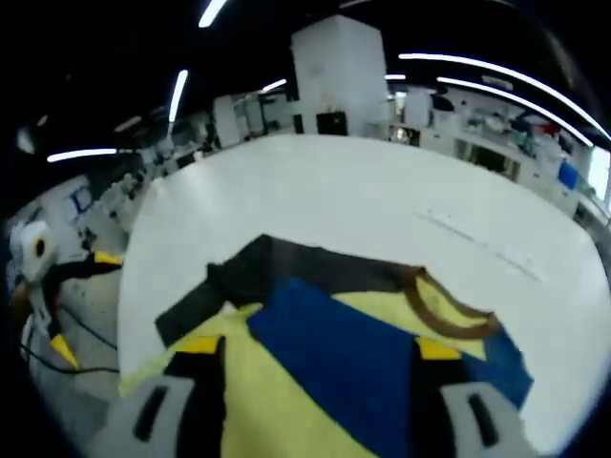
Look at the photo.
**Tell me how far into the scene the blue sleeve at (353,353) sits, measured from the camera. Use centimeters. No need to be exact. Use a full sentence.**
The picture puts the blue sleeve at (353,353) at a depth of 17 cm.

**Say the depth of the surface at (309,286). Use centimeters. No need to be exact. Use a full sentence.**
The distance from the camera to the surface at (309,286) is 24 cm.

**From this vantage point, how far off is the brown collar at (443,310), in centimeters? No need to be exact. Use a full sentence.**
In this image, the depth of the brown collar at (443,310) is roughly 19 cm.

**What's the distance from my viewpoint to the surface at (179,103), in centimeters? No need to be exact. Use a full sentence.**
The surface at (179,103) appears at a camera distance of 329 cm.

**Check which of the surface at (368,83) and the surface at (284,382) is farther from the camera. Use a full sentence.**
Of the two, the surface at (368,83) and the surface at (284,382), the farther is the surface at (368,83).

